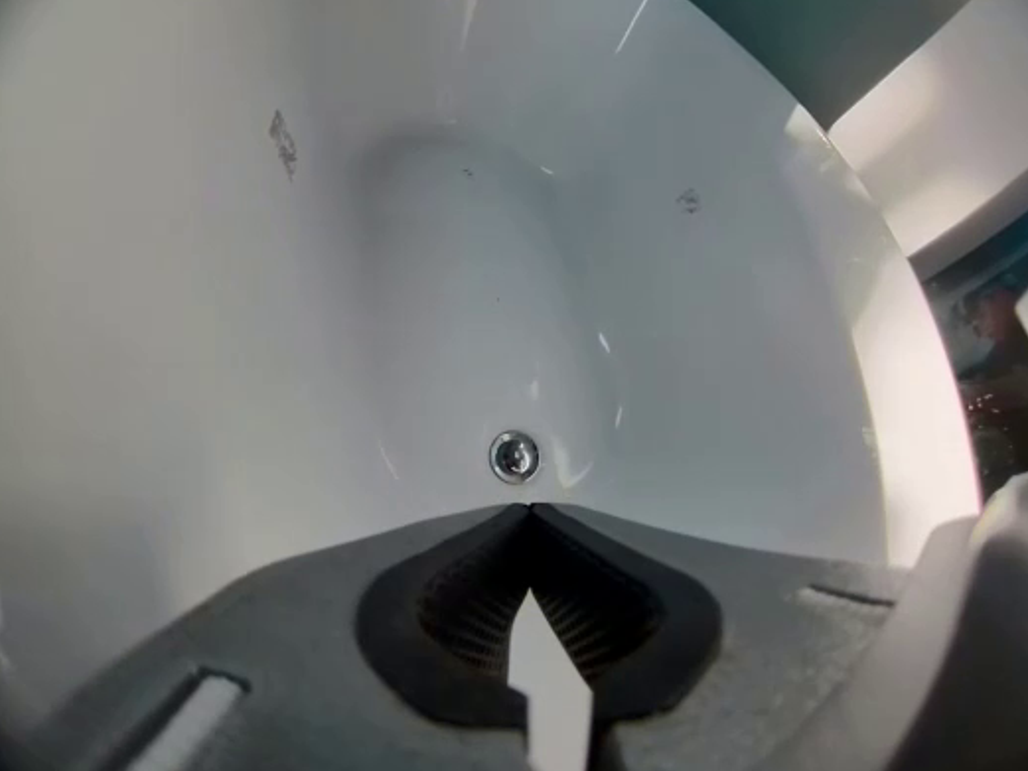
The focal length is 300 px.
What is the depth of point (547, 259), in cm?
50.8
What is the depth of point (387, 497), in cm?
30.4
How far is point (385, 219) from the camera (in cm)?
42.7
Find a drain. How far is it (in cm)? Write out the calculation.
Pixel: (515, 454)
Edges: (514, 432), (514, 484)
Size in the image = 484 - 432 = 52 px
Physical size ≈ 6.6 cm
Depth = focal length · physical size / size in the image = 300 · 6.6 / 52 = 38.1 cm
